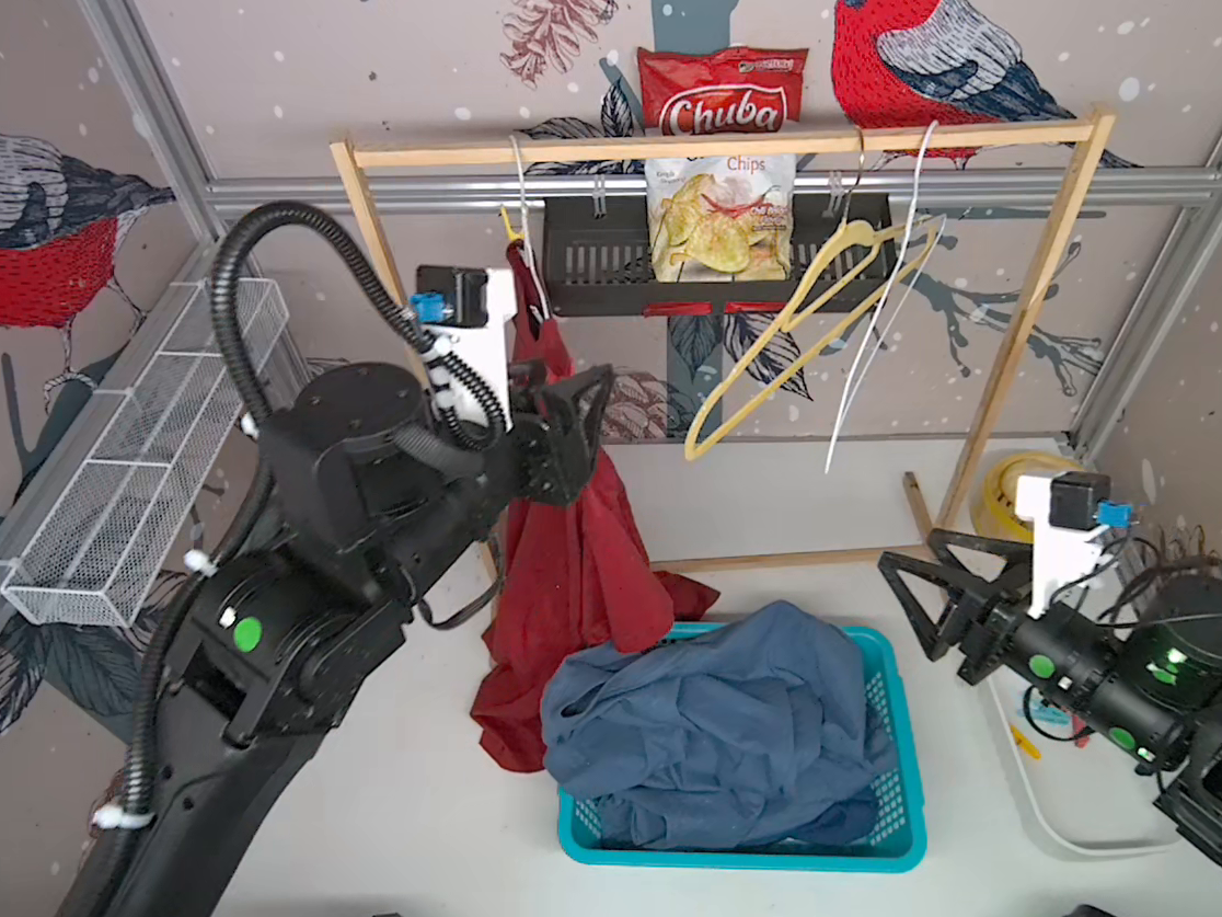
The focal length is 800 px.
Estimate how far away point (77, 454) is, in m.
0.722
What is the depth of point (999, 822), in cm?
88.1
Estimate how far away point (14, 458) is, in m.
0.708
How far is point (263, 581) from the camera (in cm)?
37.7
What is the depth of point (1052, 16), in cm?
84.5
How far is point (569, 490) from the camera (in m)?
0.472
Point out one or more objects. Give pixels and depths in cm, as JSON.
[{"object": "yellow chips bag", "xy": [711, 217], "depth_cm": 87.0}, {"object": "teal plastic basket", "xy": [896, 841], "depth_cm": 79.3}, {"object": "red Chuba snack bag", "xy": [746, 89], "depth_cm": 85.5}]
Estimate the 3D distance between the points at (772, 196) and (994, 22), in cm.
29.2
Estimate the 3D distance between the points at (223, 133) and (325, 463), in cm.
78.4
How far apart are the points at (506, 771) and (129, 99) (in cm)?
82.8
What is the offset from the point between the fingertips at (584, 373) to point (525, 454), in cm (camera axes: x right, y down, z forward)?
-2.7, 6.1, -7.8
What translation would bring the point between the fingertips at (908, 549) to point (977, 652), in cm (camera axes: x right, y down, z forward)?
2.1, 6.3, -7.9
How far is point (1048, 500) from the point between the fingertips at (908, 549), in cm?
12.0
